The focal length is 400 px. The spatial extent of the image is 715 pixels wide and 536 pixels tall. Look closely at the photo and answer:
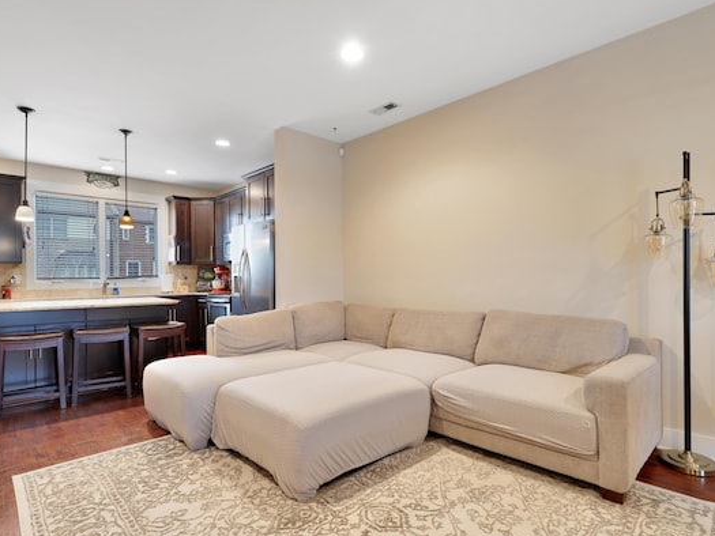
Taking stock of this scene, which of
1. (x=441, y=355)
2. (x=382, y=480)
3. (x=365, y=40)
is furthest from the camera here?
(x=441, y=355)

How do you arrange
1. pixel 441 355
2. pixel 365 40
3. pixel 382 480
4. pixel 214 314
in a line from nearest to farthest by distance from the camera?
pixel 382 480, pixel 365 40, pixel 441 355, pixel 214 314

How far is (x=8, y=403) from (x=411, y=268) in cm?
390

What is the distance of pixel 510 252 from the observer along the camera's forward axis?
11.1ft

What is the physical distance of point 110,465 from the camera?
8.11ft

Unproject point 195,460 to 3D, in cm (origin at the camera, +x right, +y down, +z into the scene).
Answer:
(-103, 123, 253)

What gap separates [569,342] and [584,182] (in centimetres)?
119

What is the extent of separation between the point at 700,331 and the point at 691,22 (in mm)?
1937

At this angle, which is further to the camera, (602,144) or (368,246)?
(368,246)

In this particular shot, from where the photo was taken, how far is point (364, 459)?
2303 mm

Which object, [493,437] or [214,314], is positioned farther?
[214,314]

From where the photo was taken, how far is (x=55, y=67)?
303cm

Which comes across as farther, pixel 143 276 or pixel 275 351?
pixel 143 276

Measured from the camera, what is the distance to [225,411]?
2.56m

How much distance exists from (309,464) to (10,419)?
298 centimetres

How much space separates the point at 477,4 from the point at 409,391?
239 cm

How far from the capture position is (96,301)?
14.4 feet

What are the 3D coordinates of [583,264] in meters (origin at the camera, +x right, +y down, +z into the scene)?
(1.68, -0.02, 2.96)

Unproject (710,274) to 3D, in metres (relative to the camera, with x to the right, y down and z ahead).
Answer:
(2.18, 0.04, 2.44)

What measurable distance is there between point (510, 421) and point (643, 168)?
1929mm

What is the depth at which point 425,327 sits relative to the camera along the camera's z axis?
360 cm

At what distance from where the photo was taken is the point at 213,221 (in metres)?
6.80

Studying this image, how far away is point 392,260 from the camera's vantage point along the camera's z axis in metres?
4.31
